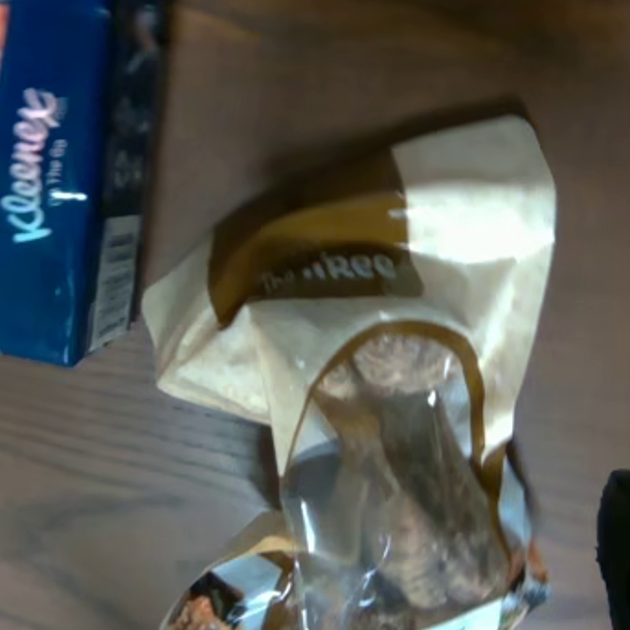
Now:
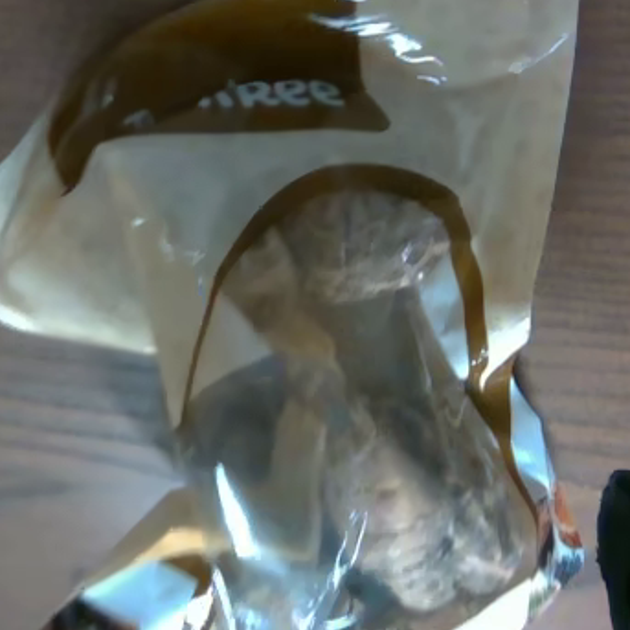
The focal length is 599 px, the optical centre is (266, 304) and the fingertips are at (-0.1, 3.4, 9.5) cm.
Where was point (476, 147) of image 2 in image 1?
[483, 305]
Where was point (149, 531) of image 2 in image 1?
[253, 536]
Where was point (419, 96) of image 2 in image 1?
[446, 271]
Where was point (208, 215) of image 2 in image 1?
[307, 350]
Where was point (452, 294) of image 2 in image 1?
[464, 397]
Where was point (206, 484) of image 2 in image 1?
[295, 512]
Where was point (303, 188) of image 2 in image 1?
[366, 334]
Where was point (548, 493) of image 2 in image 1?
[523, 542]
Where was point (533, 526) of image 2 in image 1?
[506, 563]
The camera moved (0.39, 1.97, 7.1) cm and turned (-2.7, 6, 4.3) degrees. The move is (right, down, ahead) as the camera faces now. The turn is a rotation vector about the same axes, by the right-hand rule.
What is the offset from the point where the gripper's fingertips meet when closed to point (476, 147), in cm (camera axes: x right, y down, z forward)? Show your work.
In image 1: (483, 305)
Lens distortion: small
Without the rotation = (483, 305) rotated by (2.7, -6, -4.3) degrees = (413, 264)
Parallax in y = 264 − 147 = 117 px
Pixels from centre = 264 − 304 = -40 px
Depth = (focal length × move down − pixels from centre × move ahead) / parallax = (599 × 1.97 − (-40) × 7.1) / 117 = (1180.03 − (-284)) / 117 = 1464.03 / 117 = 12.5 cm
Right of the camera = (x − centre x) × depth / focal length = (476 − 266) × 12.5 / 599 = 4.4 cm
Down from the camera = (y − centre y) × depth / focal length = (147 − 304) × 12.5 / 599 = -3.3 cm
Offset = (right, down, depth) − fingertips = (4.4, -3.3, 12.5) − (-0.1, 3.4, 9.5) = (4.5, -6.7, 3.0) cm
Between the fingers? no
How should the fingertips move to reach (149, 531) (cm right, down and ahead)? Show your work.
In image 1: (253, 536)
Lens distortion: small
Without the rotation = (253, 536) rotated by (2.7, -6, -4.3) degrees = (207, 508)
Parallax in x = 207 − 149 = 58 px
Pixels from centre = 207 − 266 = -59 px
Depth = (focal length × move right − pixels from centre × move ahead) / parallax = (599 × 0.39 − (-59) × 7.1) / 58 = (233.61 − (-418.9)) / 58 = 652.51 / 58 = 11.3 cm
Right of the camera = (x − centre x) × depth / focal length = (149 − 266) × 11.3 / 599 = -2.2 cm
Down from the camera = (y − centre y) × depth / focal length = (531 − 304) × 11.3 / 599 = 4.3 cm
Offset = (right, down, depth) − fingertips = (-2.2, 4.3, 11.3) − (-0.1, 3.4, 9.5) = (-2.1, 0.9, 1.8) cm
Between the fingers? maybe
